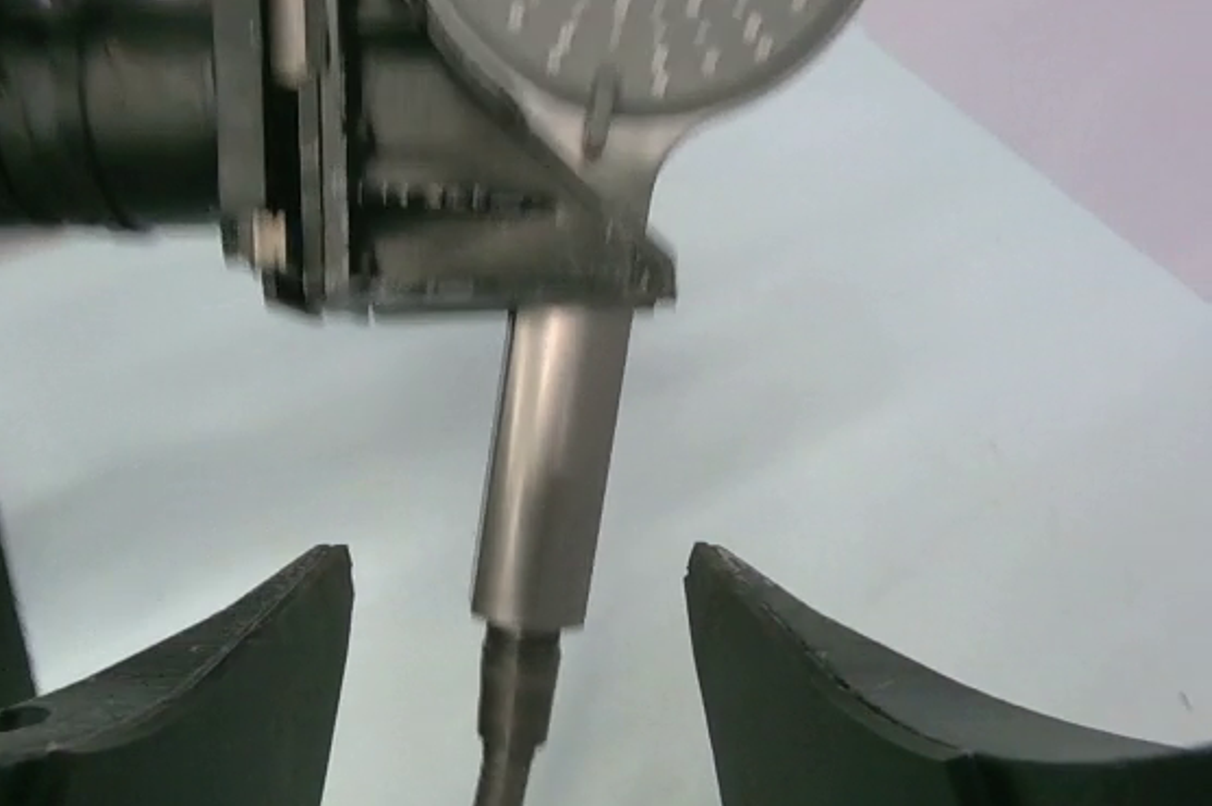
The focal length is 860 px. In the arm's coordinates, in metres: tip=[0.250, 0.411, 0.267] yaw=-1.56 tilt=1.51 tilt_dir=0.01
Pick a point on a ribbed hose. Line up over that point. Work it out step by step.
Ribbed hose: at (517, 658)
Where the gripper would land: (511, 728)
Gap right in the image ≈ 0.001 m
Gap up in the image ≈ 0.015 m
Image right, in the arm's axes = (cos(yaw), sin(yaw)) = (cos(-1.56), sin(-1.56)) = (0.011, -1.000)
Image up, in the arm's axes = (-sin(yaw), cos(yaw)) = (1.000, 0.011)
Move = gap right × image right + gap up × image up = 0.001 × (0.011, -1.000) + 0.015 × (1.000, 0.011) = (0.015, -0.001) m
Target = tip + move = (0.250, 0.411) + (0.015, -0.001) = (0.265, 0.410) m
Distance to move = √(0.015² + (-0.001)²) = 0.015 m
Lined up before the move (within 0.02 m)? 0.015 < 0.02, so yes
